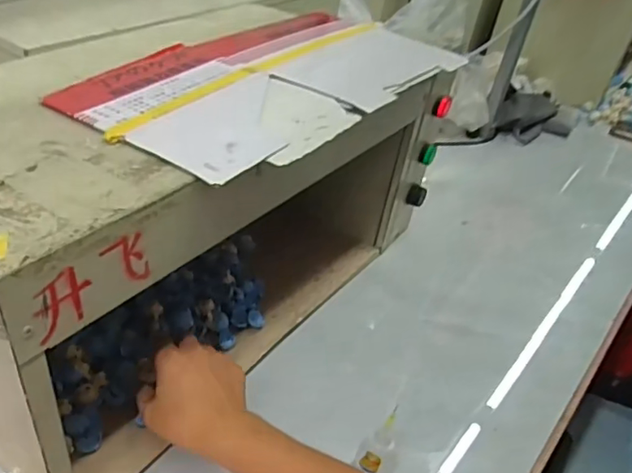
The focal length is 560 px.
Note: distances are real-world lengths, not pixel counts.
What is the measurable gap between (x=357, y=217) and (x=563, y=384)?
328 mm

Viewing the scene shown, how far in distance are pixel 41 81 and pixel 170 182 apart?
0.216 meters

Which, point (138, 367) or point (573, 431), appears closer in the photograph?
point (138, 367)

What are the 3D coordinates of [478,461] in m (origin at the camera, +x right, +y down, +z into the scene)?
(0.171, 0.240, 0.595)

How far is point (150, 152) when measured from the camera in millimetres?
437

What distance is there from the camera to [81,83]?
0.524 meters

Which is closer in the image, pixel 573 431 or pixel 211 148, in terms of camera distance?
pixel 211 148

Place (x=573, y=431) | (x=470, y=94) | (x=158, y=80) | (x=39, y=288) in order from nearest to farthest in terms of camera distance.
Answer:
(x=39, y=288)
(x=158, y=80)
(x=470, y=94)
(x=573, y=431)

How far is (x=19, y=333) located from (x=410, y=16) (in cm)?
100.0

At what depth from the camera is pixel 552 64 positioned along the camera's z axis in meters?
1.407

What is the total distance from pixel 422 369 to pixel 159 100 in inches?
17.49

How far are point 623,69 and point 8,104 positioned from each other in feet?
5.252

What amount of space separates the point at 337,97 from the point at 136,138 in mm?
200

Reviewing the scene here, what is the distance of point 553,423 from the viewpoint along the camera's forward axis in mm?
633

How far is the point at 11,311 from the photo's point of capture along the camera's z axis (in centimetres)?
31.4

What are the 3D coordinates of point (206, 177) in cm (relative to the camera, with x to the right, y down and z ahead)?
(-8.2, -4.2, 41.7)

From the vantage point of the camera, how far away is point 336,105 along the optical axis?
54.3 centimetres

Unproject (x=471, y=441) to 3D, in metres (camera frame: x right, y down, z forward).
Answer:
(0.165, 0.223, 0.606)

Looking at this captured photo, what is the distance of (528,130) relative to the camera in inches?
48.81

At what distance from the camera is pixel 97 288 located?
370 mm

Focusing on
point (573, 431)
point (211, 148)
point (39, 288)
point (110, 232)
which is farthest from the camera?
point (573, 431)

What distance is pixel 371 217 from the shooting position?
81.6 cm

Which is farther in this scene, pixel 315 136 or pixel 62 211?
pixel 315 136
